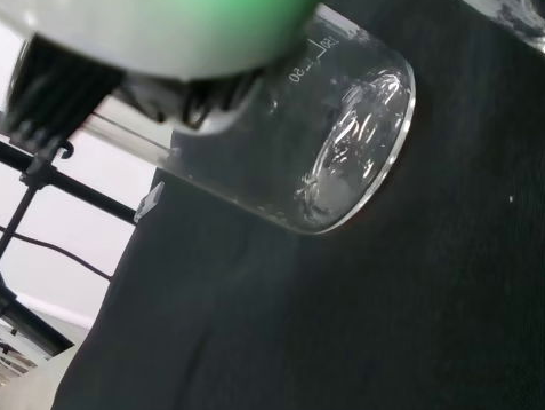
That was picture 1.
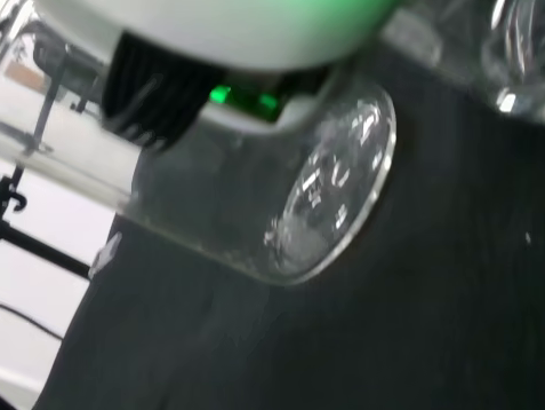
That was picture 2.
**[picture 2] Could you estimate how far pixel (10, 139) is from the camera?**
15.7cm.

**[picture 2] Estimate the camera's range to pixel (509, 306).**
Estimated at 11.3cm.

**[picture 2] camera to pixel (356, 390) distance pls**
Looks like 14.0cm.

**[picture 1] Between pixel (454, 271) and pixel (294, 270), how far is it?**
It's about 7.8cm.

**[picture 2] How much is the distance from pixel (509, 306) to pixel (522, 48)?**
I get 5.3cm.

